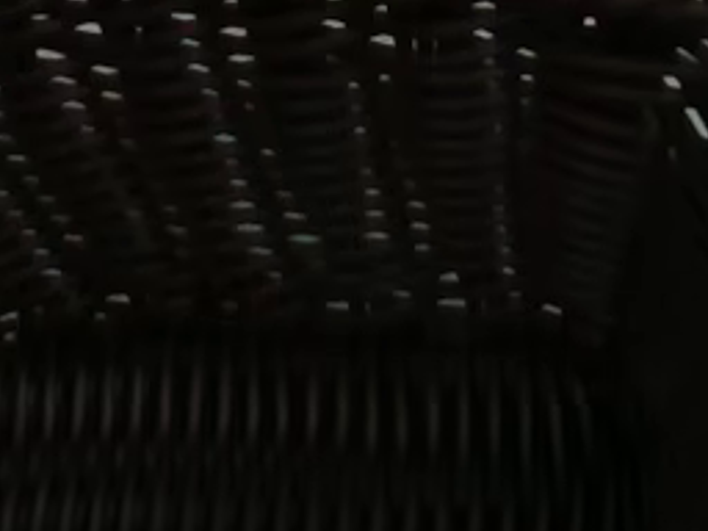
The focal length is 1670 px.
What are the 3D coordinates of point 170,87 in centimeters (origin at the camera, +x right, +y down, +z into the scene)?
(-2.9, -2.8, 27.0)

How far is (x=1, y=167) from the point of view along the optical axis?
0.968 ft

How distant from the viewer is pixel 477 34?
0.808 ft

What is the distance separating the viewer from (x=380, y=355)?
0.310 m

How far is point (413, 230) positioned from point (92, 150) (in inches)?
2.21

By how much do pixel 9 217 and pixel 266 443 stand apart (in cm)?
6.1

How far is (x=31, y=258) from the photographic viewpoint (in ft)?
1.035

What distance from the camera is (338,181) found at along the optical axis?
0.931ft

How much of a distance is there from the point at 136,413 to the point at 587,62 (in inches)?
4.63

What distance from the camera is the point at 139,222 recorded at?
30.3 centimetres

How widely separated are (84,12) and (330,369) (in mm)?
85

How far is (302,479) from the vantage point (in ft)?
0.993

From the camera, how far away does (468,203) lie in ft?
0.930

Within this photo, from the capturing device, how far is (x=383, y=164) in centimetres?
27.8

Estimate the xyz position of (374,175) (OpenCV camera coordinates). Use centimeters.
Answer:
(0.3, -1.5, 28.1)

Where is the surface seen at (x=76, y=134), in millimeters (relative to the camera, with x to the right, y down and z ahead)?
(-46, -22, 285)

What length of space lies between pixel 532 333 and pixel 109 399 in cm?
7.9
